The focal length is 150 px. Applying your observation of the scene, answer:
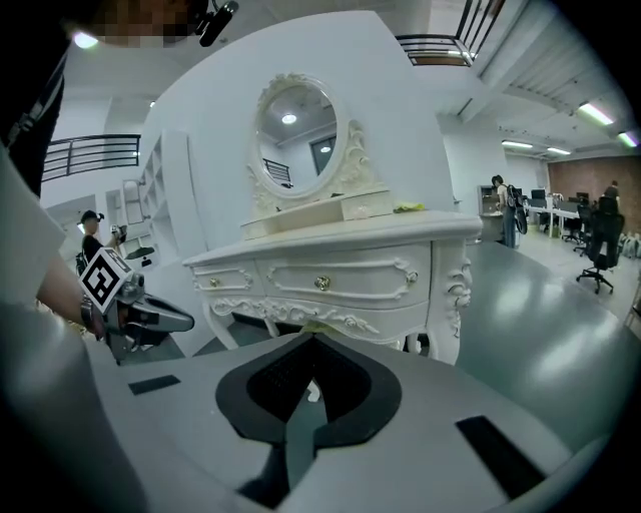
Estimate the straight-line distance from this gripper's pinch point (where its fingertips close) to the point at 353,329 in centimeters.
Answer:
23.4

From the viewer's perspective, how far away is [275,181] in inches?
28.48

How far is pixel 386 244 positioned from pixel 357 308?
0.135 meters

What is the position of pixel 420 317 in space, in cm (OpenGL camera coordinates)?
(19.8, -11.9, -25.6)

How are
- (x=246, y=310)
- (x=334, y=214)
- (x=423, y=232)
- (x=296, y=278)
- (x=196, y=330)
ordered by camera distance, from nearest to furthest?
(x=423, y=232)
(x=296, y=278)
(x=246, y=310)
(x=334, y=214)
(x=196, y=330)

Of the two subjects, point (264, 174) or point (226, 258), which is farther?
point (264, 174)

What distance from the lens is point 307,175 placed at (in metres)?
0.662

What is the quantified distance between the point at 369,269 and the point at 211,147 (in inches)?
51.27

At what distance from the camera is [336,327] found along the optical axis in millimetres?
324

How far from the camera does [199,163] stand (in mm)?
897

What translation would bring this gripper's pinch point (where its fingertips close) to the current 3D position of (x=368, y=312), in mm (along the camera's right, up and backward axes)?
(99, -53, -167)

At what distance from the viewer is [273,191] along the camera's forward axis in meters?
0.715

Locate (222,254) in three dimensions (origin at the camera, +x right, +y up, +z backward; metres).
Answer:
(-0.292, 0.005, -0.411)

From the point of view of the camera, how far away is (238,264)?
40.7 centimetres

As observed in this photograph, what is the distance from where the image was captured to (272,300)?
400 mm

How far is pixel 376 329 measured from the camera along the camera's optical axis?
28.0 cm

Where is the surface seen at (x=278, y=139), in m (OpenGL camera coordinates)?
(-0.211, 0.603, -0.653)

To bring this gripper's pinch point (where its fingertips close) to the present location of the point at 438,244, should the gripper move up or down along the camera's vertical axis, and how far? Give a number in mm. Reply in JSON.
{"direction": "up", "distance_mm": 72}

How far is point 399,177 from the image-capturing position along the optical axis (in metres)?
0.518

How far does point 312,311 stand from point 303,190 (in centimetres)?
53.8

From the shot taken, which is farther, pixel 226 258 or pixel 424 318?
pixel 226 258

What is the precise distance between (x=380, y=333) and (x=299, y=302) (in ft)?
0.632

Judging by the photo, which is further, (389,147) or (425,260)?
(389,147)

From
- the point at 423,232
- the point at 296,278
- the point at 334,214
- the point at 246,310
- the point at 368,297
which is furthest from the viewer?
the point at 334,214

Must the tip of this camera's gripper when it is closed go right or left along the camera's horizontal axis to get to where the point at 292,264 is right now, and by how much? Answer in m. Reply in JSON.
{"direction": "left", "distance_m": 0.051}

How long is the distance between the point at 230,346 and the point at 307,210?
2.656 ft

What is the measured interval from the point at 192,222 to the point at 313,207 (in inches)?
44.01
